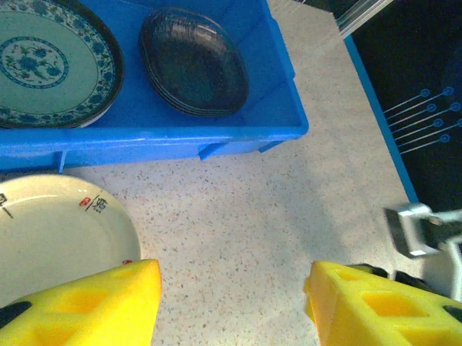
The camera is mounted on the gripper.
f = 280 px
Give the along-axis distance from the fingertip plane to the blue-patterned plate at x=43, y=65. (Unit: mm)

206 millimetres

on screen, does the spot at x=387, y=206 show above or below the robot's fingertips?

above

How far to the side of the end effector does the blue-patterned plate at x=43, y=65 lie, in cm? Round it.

18 centimetres to the left

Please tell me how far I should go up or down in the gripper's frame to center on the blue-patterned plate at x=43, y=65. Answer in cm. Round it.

4 centimetres up

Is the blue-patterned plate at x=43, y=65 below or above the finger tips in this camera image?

above

